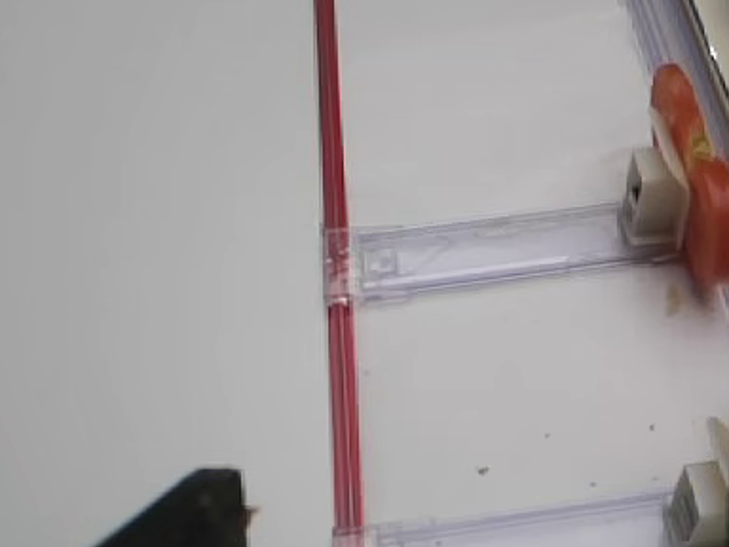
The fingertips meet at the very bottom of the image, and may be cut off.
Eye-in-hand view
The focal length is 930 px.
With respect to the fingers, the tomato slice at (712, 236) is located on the right.
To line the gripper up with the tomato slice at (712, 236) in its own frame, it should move 8.8 centimetres right and 3.0 centimetres down.
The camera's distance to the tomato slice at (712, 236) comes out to 34.9 centimetres.
